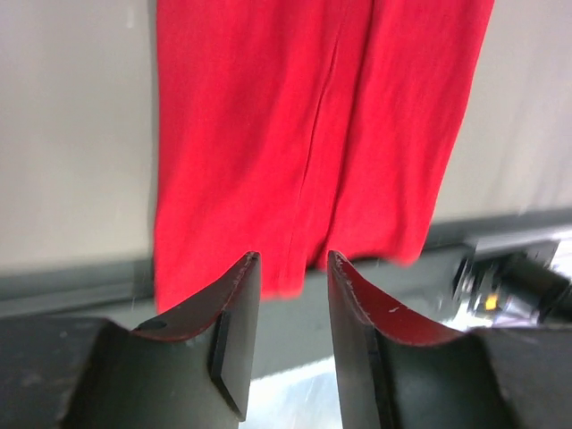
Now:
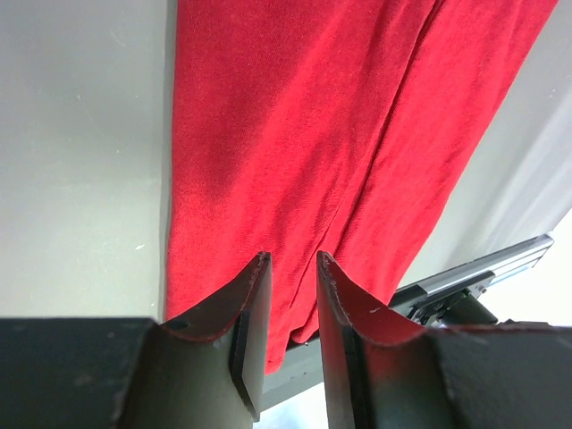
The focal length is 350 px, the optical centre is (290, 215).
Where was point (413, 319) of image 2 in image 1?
[462, 278]
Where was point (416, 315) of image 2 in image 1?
[467, 272]
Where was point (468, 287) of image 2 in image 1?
[525, 251]
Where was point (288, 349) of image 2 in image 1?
[311, 272]
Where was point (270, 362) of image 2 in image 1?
[289, 273]
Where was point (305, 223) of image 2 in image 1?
[308, 43]
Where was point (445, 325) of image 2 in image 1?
[506, 292]
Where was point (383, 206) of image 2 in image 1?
[398, 55]
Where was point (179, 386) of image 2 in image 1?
on the gripper
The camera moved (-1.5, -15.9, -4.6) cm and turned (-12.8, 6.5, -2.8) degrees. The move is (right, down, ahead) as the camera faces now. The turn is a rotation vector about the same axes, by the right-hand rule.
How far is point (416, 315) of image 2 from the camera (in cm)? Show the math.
Same point in image 1: (467, 272)
Lens distortion: small
Corrected for the turn = (467, 272) rotated by (12.8, -6.5, 2.8) degrees = (417, 200)
Disparity in y = 200 - 315 = -115 px
Pixels from centre = 200 - 215 = -15 px
Depth = (focal length * move down - pixels from centre * move ahead) / disparity = (350 * (-15.9) - (-15) * (-4.6)) / (-115) = (-5565 - 69) / (-115) = -5634 / (-115) = 49.0 cm
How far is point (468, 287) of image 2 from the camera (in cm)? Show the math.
Same point in image 1: (525, 251)
Lens distortion: small
Corrected for the turn = (525, 251) rotated by (12.8, -6.5, 2.8) degrees = (471, 182)
Disparity in y = 182 - 287 = -105 px
Pixels from centre = 182 - 215 = -33 px
Depth = (focal length * move down - pixels from centre * move ahead) / disparity = (350 * (-15.9) - (-33) * (-4.6)) / (-105) = (-5565 - 151.8) / (-105) = -5716.8 / (-105) = 54.4 cm
